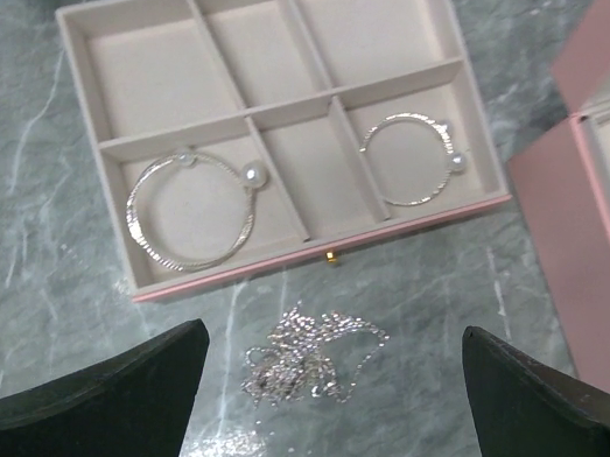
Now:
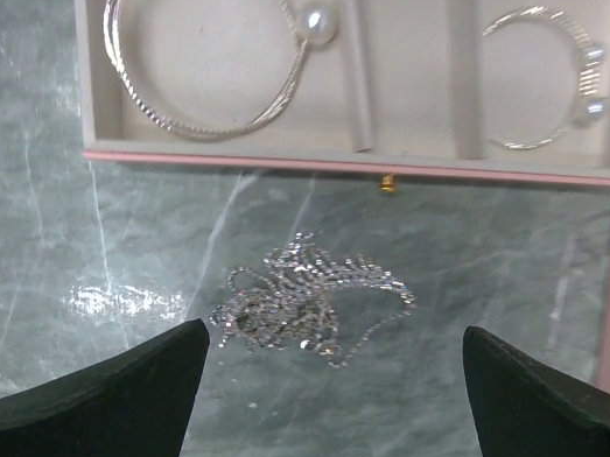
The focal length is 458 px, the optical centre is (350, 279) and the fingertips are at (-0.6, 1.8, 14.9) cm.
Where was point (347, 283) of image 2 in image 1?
[331, 335]
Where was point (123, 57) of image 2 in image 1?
[144, 236]
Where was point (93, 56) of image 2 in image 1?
[126, 241]
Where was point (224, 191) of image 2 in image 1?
[228, 298]
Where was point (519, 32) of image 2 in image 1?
[389, 132]
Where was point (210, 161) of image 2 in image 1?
[211, 278]
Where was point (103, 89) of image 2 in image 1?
[135, 258]
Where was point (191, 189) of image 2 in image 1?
[206, 304]
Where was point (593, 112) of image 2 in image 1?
[458, 163]
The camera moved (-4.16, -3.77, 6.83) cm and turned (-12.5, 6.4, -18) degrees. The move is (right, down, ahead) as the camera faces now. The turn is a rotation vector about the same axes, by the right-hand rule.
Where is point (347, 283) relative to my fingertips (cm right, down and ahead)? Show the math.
Same point in image 1: (331, 335)
Lens distortion: small
Without the rotation = (331, 335) rotated by (12.5, -6.4, 18) degrees = (279, 219)
Shift in x = 279 - 347 = -68 px
Pixels from centre = 279 - 350 = -71 px
Depth = (focal length * move right - pixels from centre * move ahead) / shift = (458 * (-4.16) - (-71) * 6.83) / (-68) = (-1905.28 - (-484.93)) / (-68) = -1420.35 / (-68) = 20.9 cm
Right of the camera = (x - centre x) * depth / focal length = (347 - 350) * 20.9 / 458 = -0.1 cm
Down from the camera = (y - centre y) * depth / focal length = (283 - 279) * 20.9 / 458 = 0.2 cm
From the fingertips = (right, down, depth) - fingertips = (-0.1, 0.2, 20.9) - (-0.6, 1.8, 14.9) = (0.5, -1.6, 6.0) cm
Between the fingers? no
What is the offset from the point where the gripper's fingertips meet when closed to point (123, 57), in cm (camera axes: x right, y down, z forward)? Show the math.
Same point in image 1: (144, 236)
Lens distortion: small, but the point shifts too little to triangulate reliably
Depth by eye ~ 15.9 cm
Right of the camera ~ -8.0 cm
Down from the camera ~ -7.8 cm
From the fingertips = (right, down, depth) - fingertips = (-8.0, -7.8, 15.9) - (-0.6, 1.8, 14.9) = (-7.4, -9.6, 1.0) cm
Between the fingers? no
